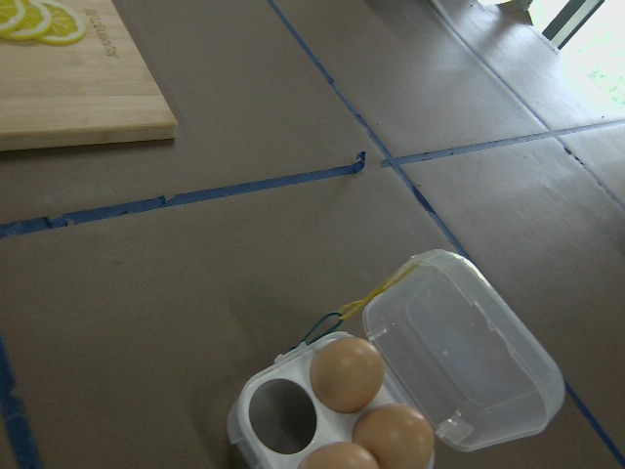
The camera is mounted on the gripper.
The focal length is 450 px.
### How far back from the lens is pixel (66, 38)?
Roughly 0.383 m from the viewpoint.

### How far back from the lens is pixel (332, 266)?
Roughly 0.385 m from the viewpoint.

### How far back from the lens is pixel (497, 73)?
Roughly 0.820 m from the viewpoint.

### How far back from the lens is pixel (388, 363)?
Roughly 0.298 m from the viewpoint.

### How far back from the lens is pixel (200, 381)?
Roughly 0.283 m from the viewpoint.

### How far back from the lens is pixel (463, 144)?
Roughly 0.608 m from the viewpoint.

